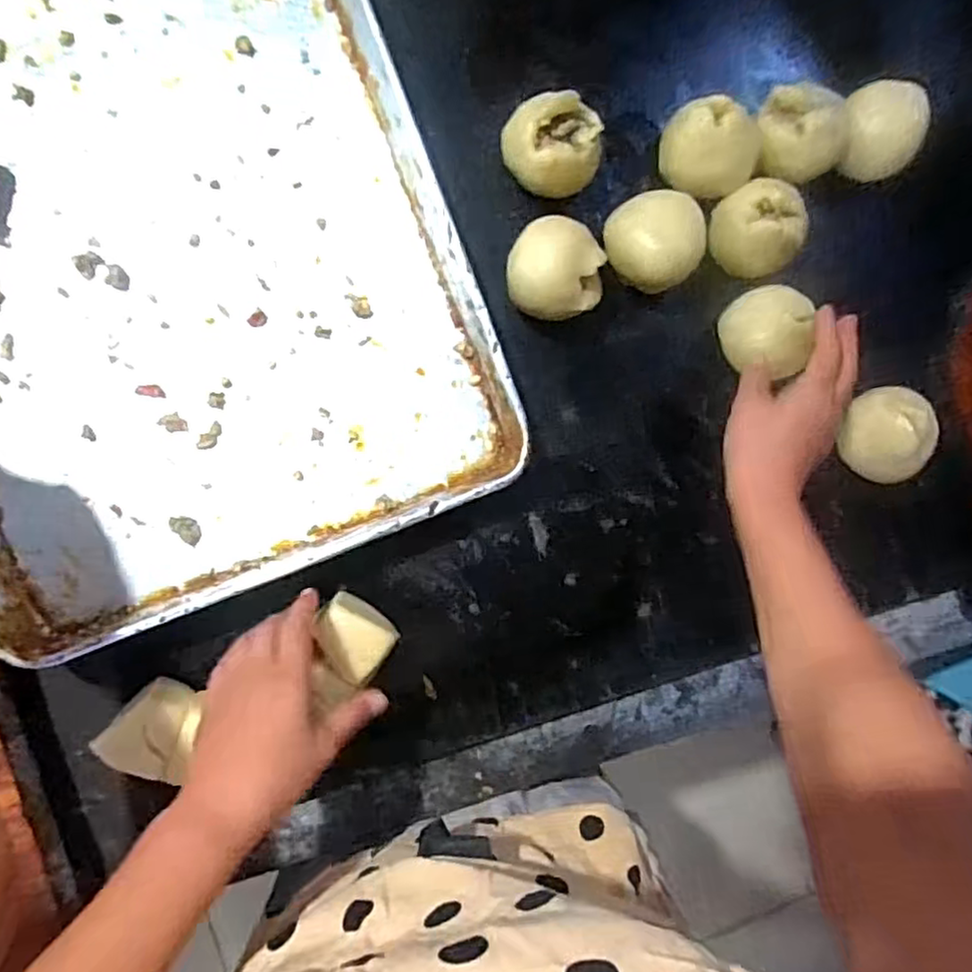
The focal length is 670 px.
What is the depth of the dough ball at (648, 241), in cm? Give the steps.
Edge pixels: (654, 190), (654, 294)
Real size: about 8.4 cm
Apparent size = 294 - 190 = 104 px
Distance = focal length * real size / apparent size = 670 * 8.4 / 104 = 54.1 cm
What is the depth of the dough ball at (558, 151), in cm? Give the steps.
Edge pixels: (552, 91), (552, 199)
Real size: about 8.5 cm
Apparent size = 199 - 91 = 108 px
Distance = focal length * real size / apparent size = 670 * 8.5 / 108 = 52.7 cm
